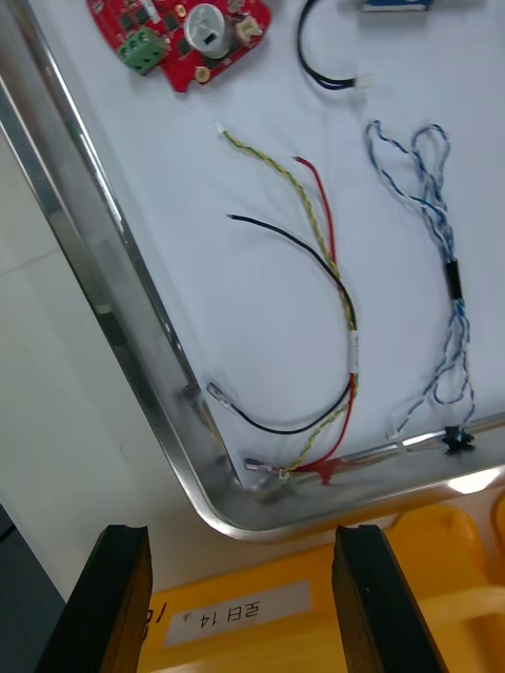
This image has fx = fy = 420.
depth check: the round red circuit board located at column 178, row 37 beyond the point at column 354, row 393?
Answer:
No.
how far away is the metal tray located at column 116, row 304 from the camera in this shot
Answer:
Around 20 centimeters.
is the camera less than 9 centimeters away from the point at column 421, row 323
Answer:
No.
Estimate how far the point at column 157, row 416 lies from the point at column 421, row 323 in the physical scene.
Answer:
Approximately 14 centimeters.
